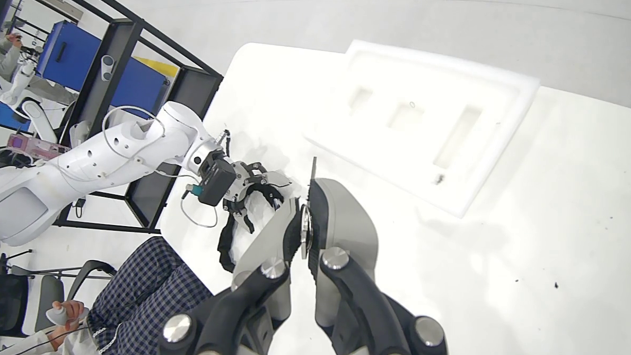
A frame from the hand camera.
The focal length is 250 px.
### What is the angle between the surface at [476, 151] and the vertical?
86 deg

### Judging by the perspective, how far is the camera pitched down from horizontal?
57 deg

